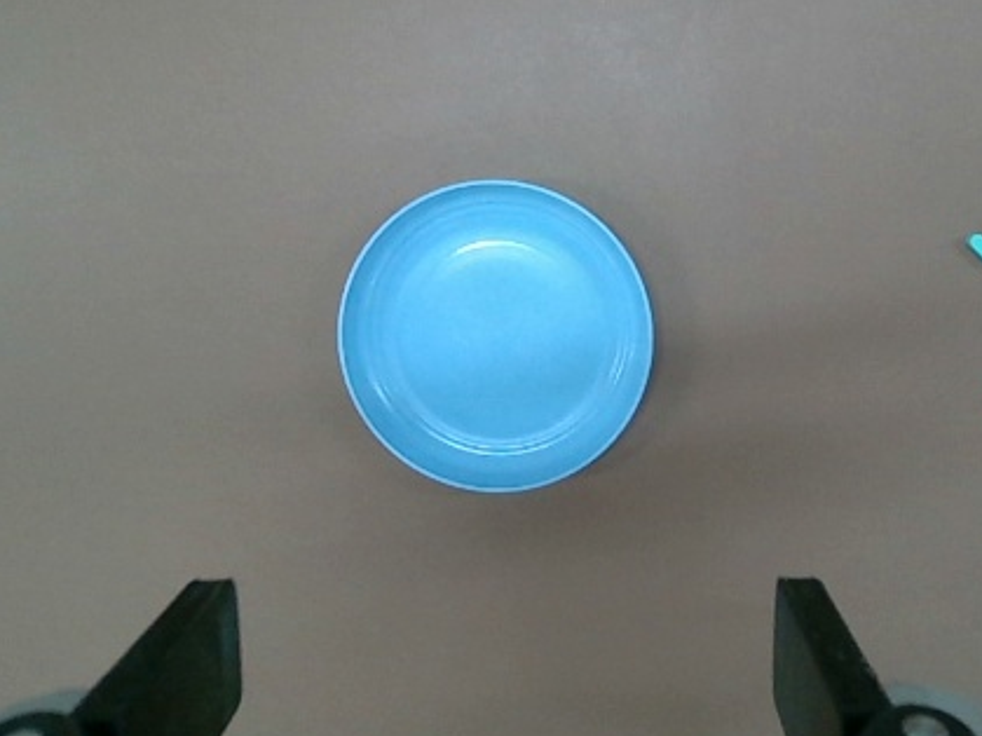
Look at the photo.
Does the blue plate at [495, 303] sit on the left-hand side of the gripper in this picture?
yes
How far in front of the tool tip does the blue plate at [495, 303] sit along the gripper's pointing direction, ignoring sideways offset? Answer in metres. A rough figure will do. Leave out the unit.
0.42
